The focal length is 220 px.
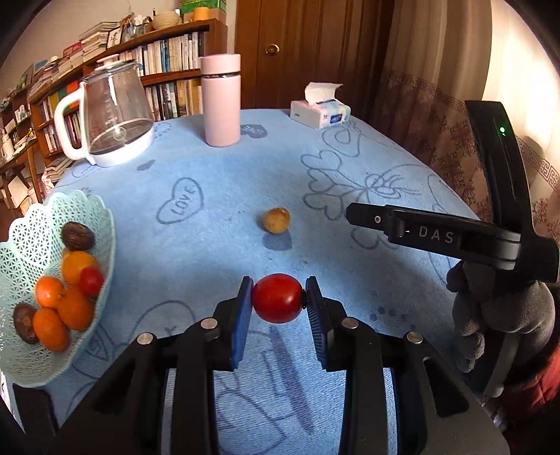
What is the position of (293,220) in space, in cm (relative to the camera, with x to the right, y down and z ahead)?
(1.6, -0.9, 23.3)

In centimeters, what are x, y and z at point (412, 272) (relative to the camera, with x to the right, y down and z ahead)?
(14.3, 4.6, 19.3)

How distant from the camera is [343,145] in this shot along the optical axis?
1.239 ft

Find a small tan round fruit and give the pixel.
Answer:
(277, 220)

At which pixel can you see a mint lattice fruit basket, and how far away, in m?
[101,224], 0.160 m

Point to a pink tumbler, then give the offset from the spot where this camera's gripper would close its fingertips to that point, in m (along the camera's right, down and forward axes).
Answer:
[221, 102], offset (-0.088, -0.234, 0.158)

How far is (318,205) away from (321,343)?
19.9cm

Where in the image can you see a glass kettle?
[112, 114]

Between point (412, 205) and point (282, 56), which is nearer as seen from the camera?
point (412, 205)

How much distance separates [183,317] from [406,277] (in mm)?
211

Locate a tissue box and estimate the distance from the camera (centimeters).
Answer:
[320, 111], 40.2 centimeters

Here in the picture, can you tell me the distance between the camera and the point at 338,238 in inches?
8.65

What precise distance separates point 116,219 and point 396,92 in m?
1.087

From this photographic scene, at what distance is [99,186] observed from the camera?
0.798 feet

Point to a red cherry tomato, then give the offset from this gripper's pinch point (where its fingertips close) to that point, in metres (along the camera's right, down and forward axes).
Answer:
(277,298), offset (0.000, 0.000, -0.026)

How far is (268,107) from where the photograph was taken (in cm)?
108.9

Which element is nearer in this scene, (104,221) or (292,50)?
(104,221)

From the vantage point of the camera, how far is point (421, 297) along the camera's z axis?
0.566 feet

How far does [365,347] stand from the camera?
6.1 centimetres

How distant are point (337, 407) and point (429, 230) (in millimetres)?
129

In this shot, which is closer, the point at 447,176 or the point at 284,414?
the point at 284,414

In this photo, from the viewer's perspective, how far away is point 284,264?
0.635 feet

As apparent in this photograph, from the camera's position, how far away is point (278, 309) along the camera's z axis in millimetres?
104
